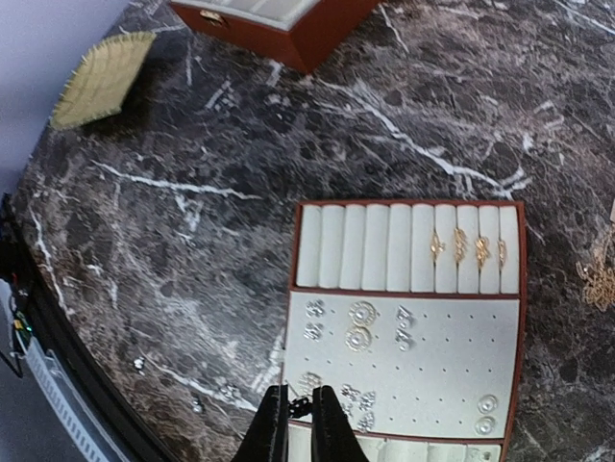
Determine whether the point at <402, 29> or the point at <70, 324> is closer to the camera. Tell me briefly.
Going with the point at <402, 29>.
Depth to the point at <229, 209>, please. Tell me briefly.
Depth: 278 millimetres.
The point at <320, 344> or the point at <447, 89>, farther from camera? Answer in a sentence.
The point at <447, 89> lies farther out.
